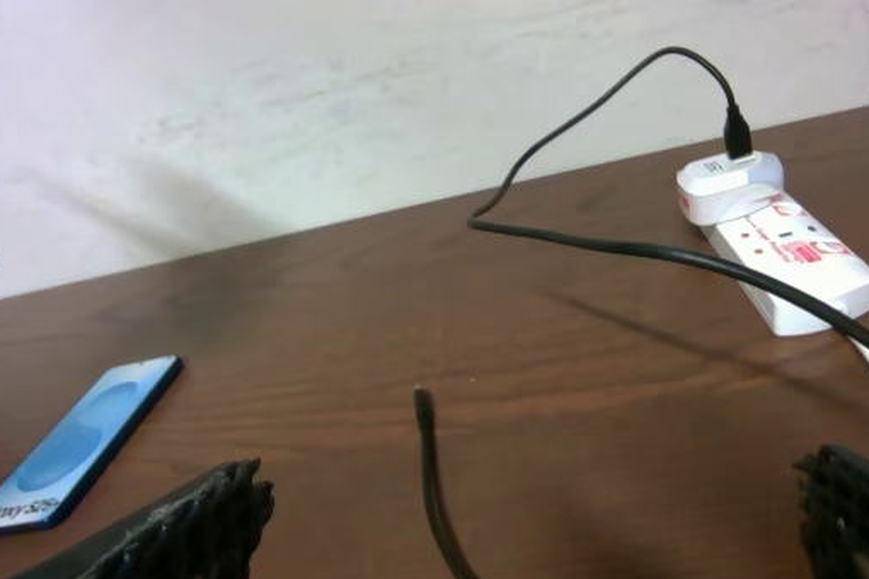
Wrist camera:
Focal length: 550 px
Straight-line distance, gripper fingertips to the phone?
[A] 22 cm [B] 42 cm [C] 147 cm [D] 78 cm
B
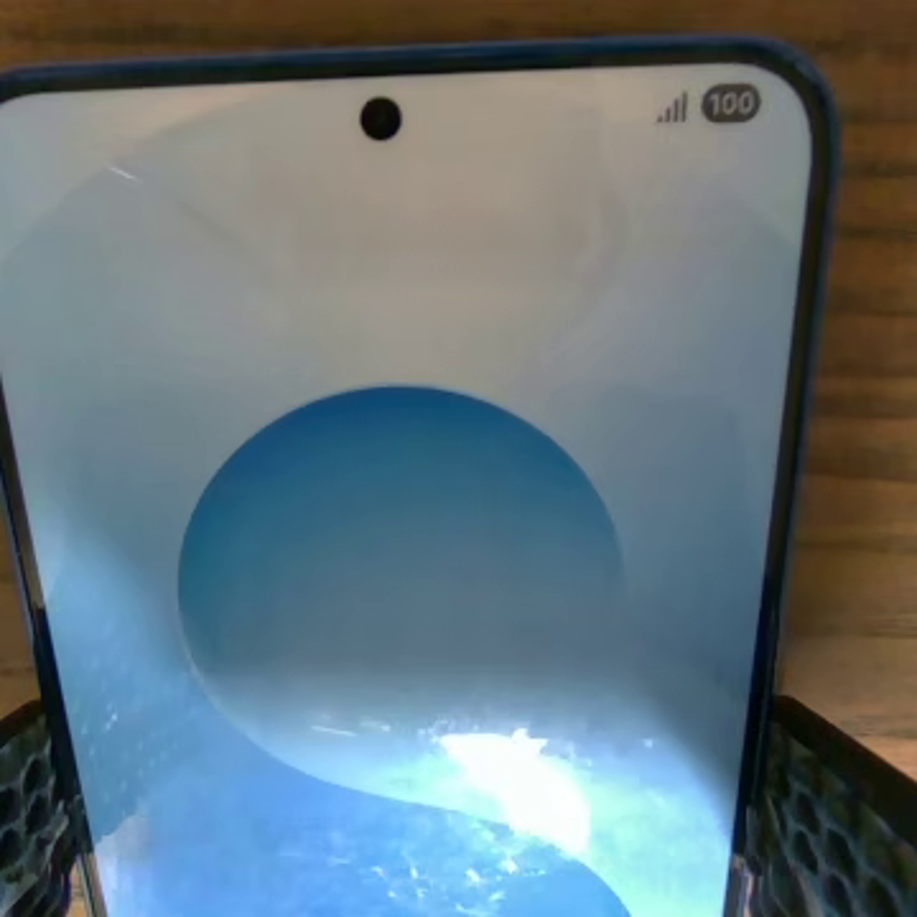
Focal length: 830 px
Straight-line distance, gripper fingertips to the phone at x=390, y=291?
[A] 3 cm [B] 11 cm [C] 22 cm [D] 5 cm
D
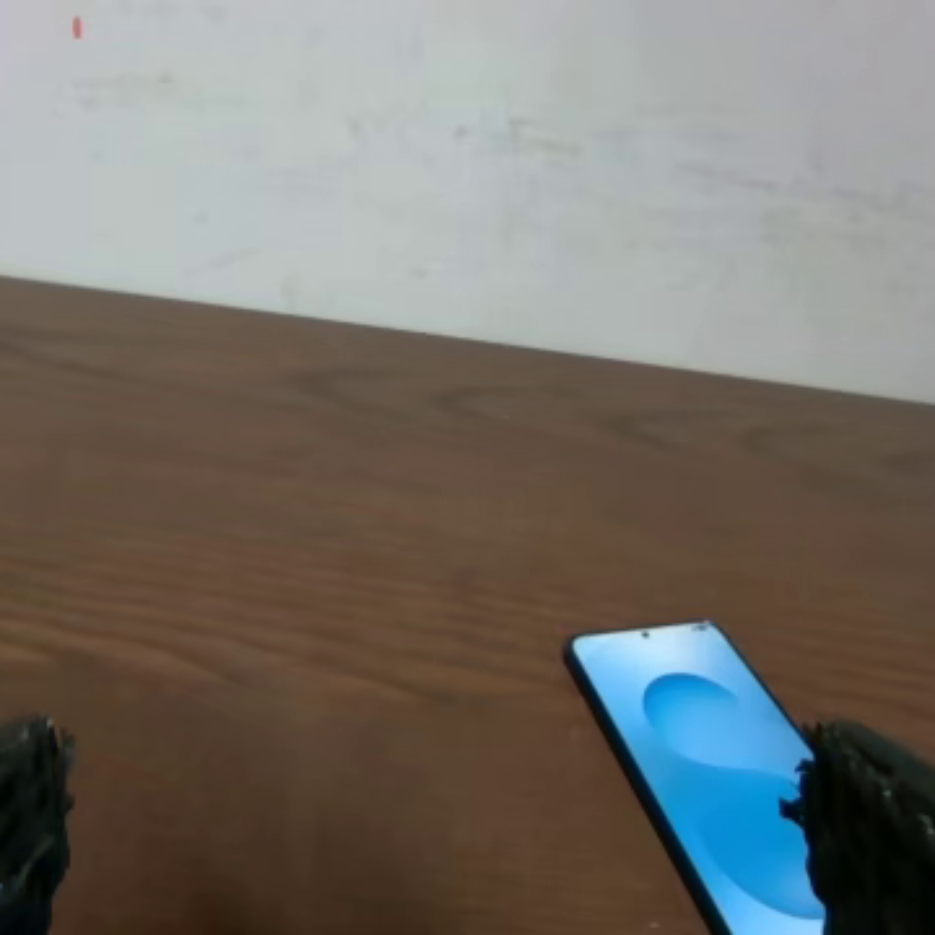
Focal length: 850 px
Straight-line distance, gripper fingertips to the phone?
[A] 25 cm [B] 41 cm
A
